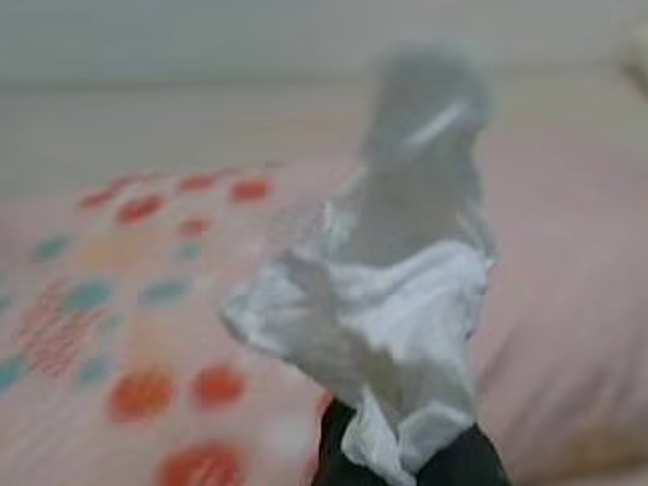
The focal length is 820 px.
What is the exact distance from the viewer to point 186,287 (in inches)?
20.45

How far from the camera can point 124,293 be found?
0.516 m

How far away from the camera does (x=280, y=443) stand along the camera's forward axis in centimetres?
45.7

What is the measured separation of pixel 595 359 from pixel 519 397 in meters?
0.056

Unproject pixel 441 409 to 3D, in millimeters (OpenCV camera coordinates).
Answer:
(12, 17, 81)

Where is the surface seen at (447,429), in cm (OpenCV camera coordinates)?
(1.2, 1.9, 7.9)

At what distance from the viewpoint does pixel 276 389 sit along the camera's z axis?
0.469 metres

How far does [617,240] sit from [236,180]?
11.22 inches

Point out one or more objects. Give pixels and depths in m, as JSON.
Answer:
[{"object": "crumpled tissue", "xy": [385, 295], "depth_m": 0.095}]

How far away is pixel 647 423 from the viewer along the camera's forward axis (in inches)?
20.23

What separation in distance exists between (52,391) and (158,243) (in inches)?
5.30

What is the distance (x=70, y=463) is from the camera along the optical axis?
0.443 m

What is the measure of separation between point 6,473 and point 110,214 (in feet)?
0.719

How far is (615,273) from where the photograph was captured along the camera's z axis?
21.07 inches

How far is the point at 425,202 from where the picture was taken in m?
0.105
